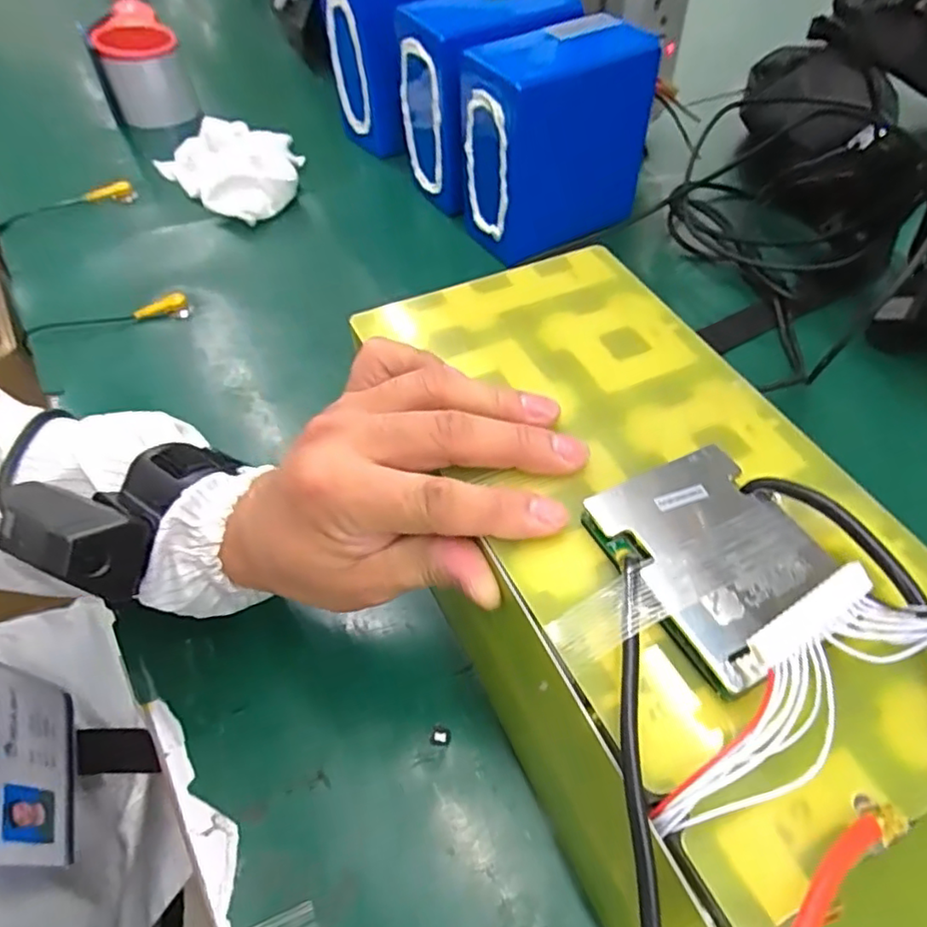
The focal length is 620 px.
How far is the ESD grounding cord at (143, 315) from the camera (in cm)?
49.5
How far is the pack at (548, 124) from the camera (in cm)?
53.8
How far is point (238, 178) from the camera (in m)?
0.60
